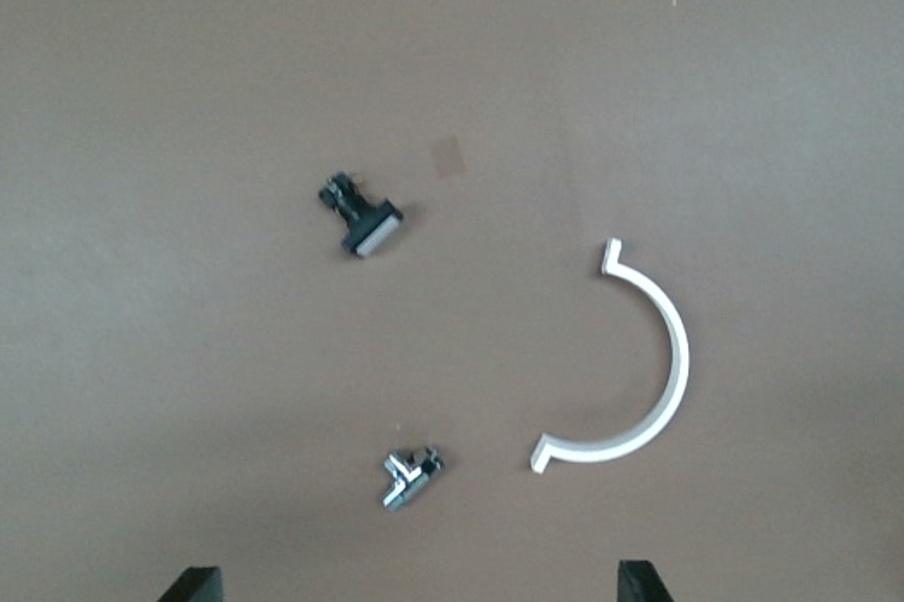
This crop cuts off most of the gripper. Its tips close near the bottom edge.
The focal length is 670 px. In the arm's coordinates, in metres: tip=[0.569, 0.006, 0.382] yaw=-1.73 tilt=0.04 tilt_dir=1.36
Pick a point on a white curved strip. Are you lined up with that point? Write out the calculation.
White curved strip: at (551, 447)
Going straight down, the gripper lands at: (474, 362)
Offset right in the image ≈ 0.060 m
Offset up in the image ≈ -0.067 m
Image right, in the arm's axes = (cos(yaw), sin(yaw)) = (cos(-1.73), sin(-1.73)) = (-0.159, -0.987)
Image up, in the arm's axes = (-sin(yaw), cos(yaw)) = (0.987, -0.159)
Move = offset right · image right + offset up · image up = 0.060 · (-0.159, -0.987) + (-0.067) · (0.987, -0.159) = (-0.076, -0.049) m
Goal = tip + move = (0.569, 0.006) + (-0.076, -0.049) = (0.493, -0.043) m
Length of the move = √((-0.076)² + (-0.049)²) = 0.090 m
Lined up (within 0.02 m)? 0.090 ≥ 0.02, so no
